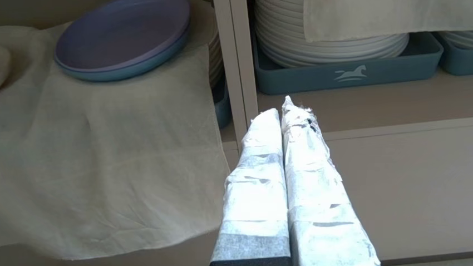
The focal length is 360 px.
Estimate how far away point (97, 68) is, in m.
0.45
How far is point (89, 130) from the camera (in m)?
0.45
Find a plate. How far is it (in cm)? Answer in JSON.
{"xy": [132, 28], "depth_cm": 52.5}
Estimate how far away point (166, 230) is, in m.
0.50
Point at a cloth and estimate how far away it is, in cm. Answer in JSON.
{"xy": [75, 170], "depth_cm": 46.3}
